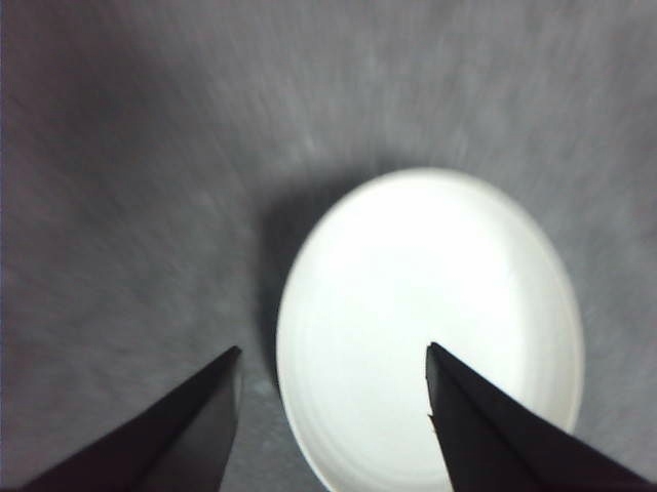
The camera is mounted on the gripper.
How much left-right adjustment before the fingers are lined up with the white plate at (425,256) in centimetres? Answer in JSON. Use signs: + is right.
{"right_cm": 5.8}
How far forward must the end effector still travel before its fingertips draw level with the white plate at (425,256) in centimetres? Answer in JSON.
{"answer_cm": 18.1}
